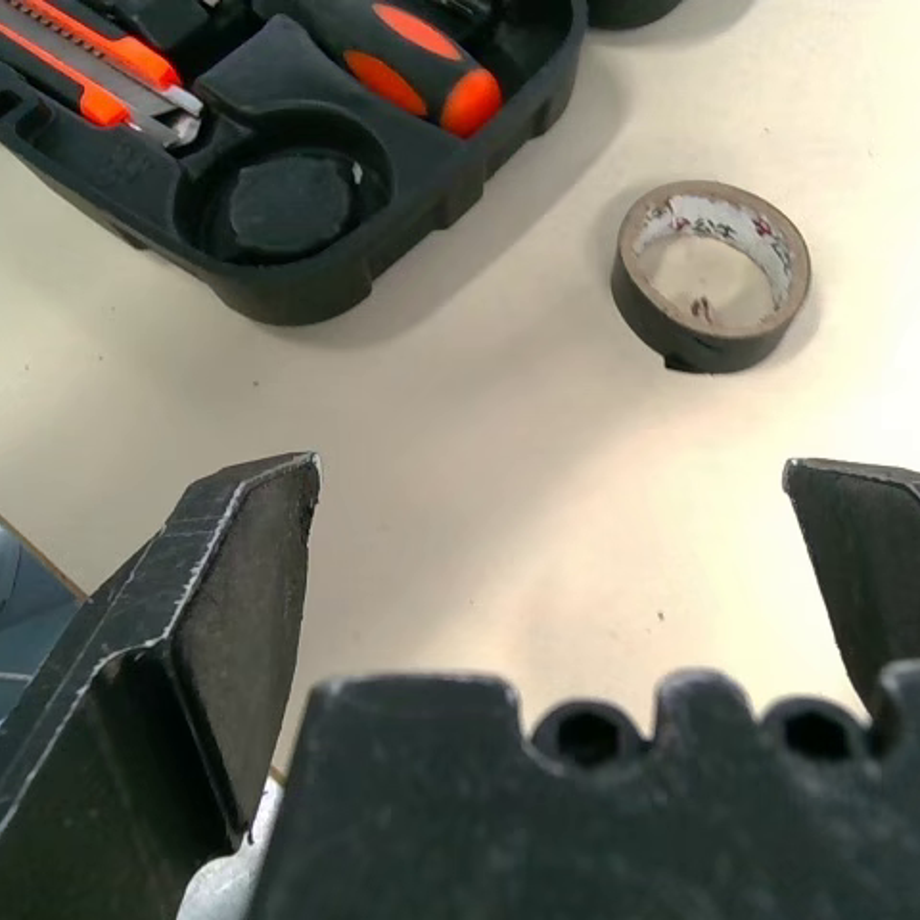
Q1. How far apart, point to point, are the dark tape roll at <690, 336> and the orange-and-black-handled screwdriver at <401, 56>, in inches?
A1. 4.5 inches.

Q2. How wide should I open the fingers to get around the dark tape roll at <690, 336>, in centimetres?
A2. 5.0 centimetres.

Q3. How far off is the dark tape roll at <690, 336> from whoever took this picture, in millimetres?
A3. 198 millimetres.

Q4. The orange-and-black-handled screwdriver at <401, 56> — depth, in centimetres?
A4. 21.6 centimetres.

